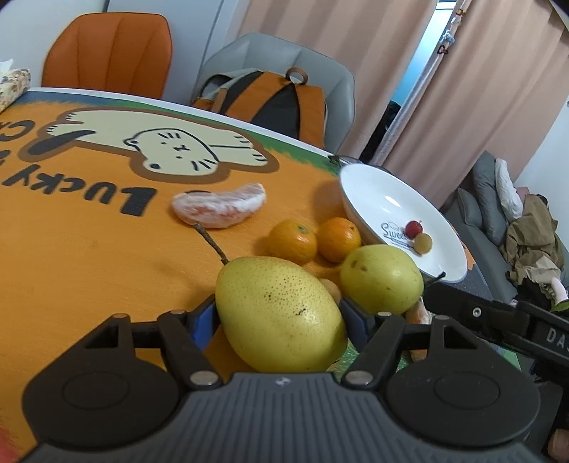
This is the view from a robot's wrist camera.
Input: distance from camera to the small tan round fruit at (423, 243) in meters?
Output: Estimated at 0.299m.
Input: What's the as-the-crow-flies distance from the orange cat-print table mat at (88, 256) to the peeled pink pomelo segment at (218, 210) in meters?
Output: About 0.109m, straight-line.
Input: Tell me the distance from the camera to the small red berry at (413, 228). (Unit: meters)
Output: The camera is 0.320m from the small red berry at (413, 228).
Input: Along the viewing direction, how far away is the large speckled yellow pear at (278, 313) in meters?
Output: 0.111m from the camera.
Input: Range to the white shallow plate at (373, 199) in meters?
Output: Close to 0.347m.
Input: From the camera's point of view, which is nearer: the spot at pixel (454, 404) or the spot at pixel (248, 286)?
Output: The spot at pixel (454, 404) is closer.
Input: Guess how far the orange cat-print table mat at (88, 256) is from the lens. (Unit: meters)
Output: I'd say 0.153m.
